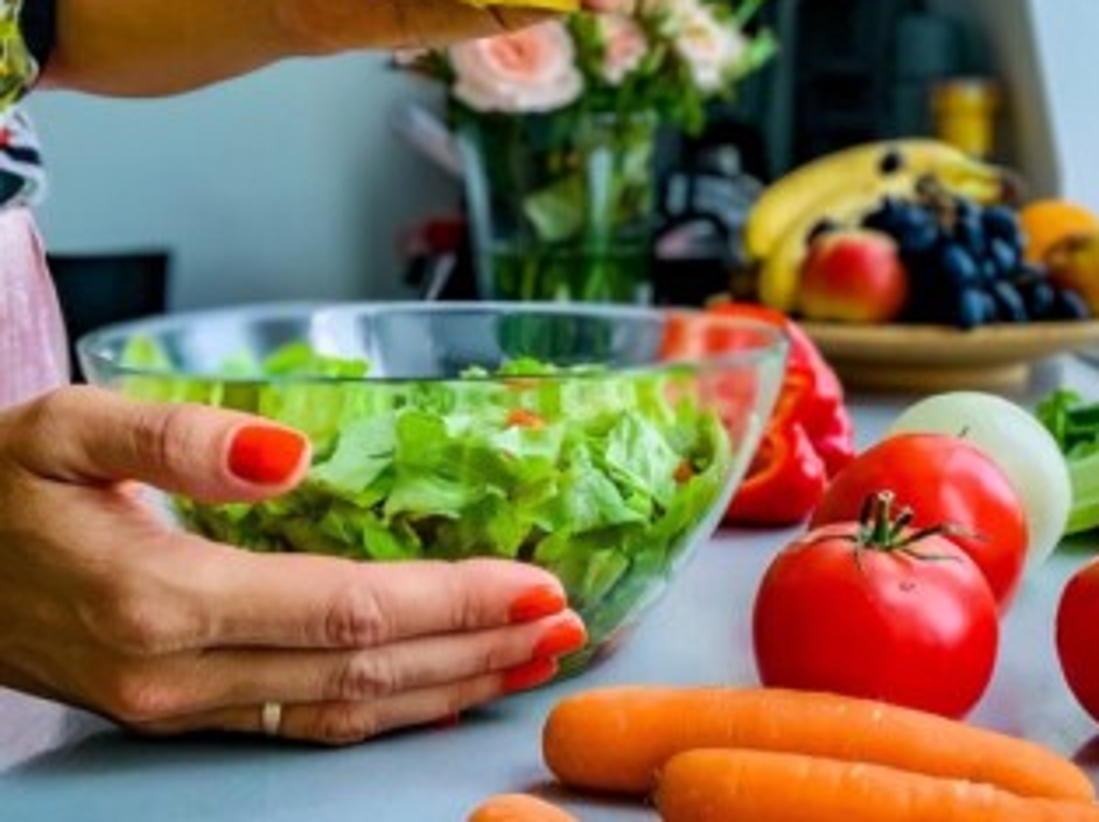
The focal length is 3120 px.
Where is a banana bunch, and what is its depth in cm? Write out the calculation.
Position in the image: (848, 201)
Edges: (747, 246), (960, 152)
Span in pixels = √((960 − 747)² + (246 − 152)²) = 233 px
Real span ≈ 14.5 cm
Distance from the camera = focal length × real span ÷ span in pixels = 3120 × 14.5 ÷ 233 = 194.2 cm
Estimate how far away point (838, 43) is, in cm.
258.1
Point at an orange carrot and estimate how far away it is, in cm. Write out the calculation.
Position in the image: (782, 722)
Edges: (551, 722), (1090, 785)
Span in pixels = √((1090 − 551)² + (785 − 722)²) = 543 px
Real span ≈ 14.8 cm
Distance from the camera = focal length × real span ÷ span in pixels = 3120 × 14.8 ÷ 543 = 85.0 cm
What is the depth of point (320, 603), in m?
0.858
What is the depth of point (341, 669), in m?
0.878
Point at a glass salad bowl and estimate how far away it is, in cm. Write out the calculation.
Position in the image: (477, 428)
Edges: (85, 372), (750, 456)
Span in pixels = √((750 − 85)² + (456 − 372)²) = 670 px
Real span ≈ 19.8 cm
Distance from the camera = focal length × real span ÷ span in pixels = 3120 × 19.8 ÷ 670 = 92.2 cm
